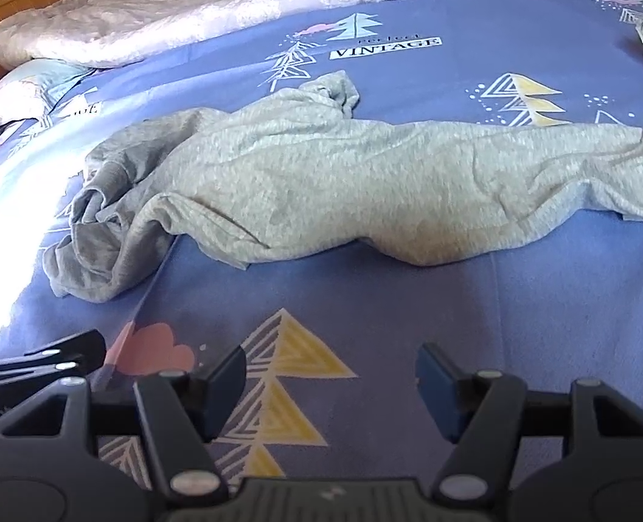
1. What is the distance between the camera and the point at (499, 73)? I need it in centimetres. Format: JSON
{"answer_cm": 47.3}
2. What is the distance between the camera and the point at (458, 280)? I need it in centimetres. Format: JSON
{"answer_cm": 27.3}
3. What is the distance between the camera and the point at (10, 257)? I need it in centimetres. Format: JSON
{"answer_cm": 45.2}
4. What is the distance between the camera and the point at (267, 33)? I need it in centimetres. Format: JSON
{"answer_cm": 80.1}
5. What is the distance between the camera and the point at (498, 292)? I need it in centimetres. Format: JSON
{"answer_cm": 25.8}
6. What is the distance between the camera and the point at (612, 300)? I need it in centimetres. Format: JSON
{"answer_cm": 22.8}
